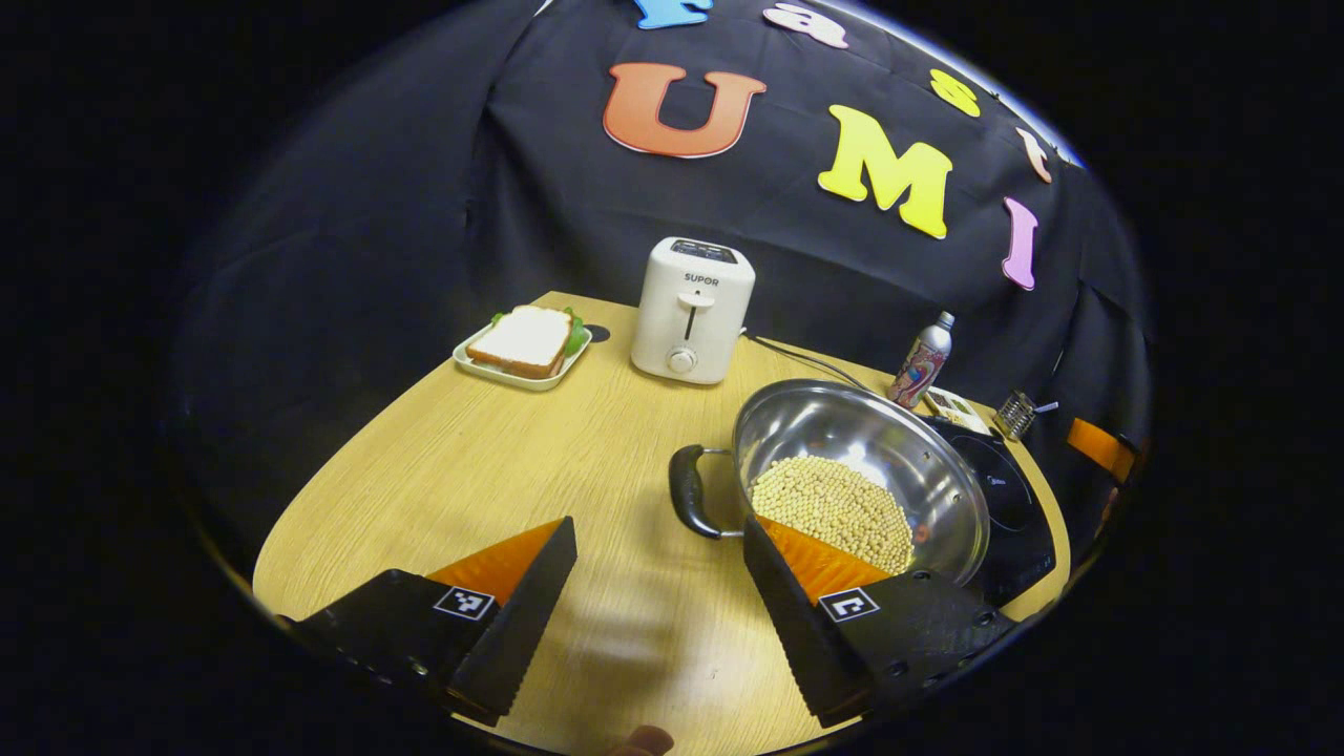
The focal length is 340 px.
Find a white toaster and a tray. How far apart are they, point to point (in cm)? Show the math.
White toaster: at (697, 274), depth ≈ 31.3 cm
Tray: at (539, 384), depth ≈ 31.0 cm
Offset in the image plane ≈ 19.8 cm
Depth offset = 31.3 − 31.0 = 0.3 cm
Straight-line distance = √(offset in the image plane² + depth offset²) = √(19.8² + 0.3²) = 19.8 cm
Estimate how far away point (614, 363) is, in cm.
39.4
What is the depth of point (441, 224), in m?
0.464
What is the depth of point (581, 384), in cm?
34.6
